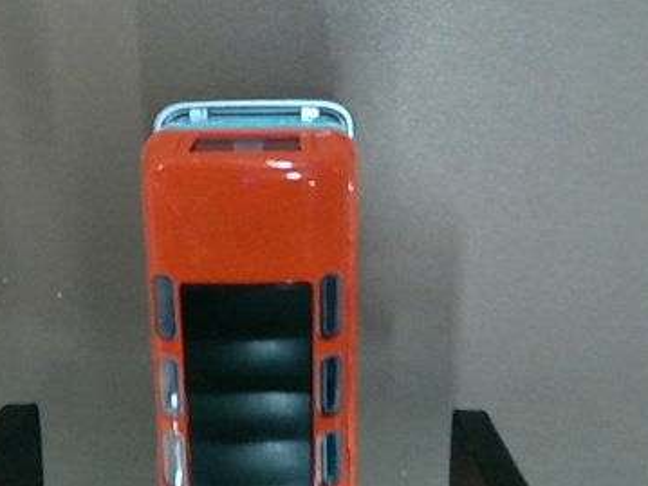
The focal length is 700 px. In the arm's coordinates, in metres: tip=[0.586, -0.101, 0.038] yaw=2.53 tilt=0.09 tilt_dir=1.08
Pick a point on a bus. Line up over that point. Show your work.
Bus: pixel (253, 389)
Where the gripper would land: (252, 427)
Error right in the picture ≈ 0.001 m
Error up in the picture ≈ 0.019 m
Picture right, in the arm's axes = (cos(yaw), sin(yaw)) = (cos(2.53), sin(2.53)) = (-0.819, 0.574)
Picture up, in the arm's axes = (-sin(yaw), cos(yaw)) = (-0.574, -0.819)
Move = error right × picture right + error up × picture up = 0.001 × (-0.819, 0.574) + 0.019 × (-0.574, -0.819) = (-0.012, -0.015) m
New position = tip + move = (0.586, -0.101) + (-0.012, -0.015) = (0.574, -0.116) m
Length of the move = √((-0.012)² + (-0.015)²) = 0.019 m
Lined up before the move (within 0.02 m)? 0.019 < 0.02, so yes
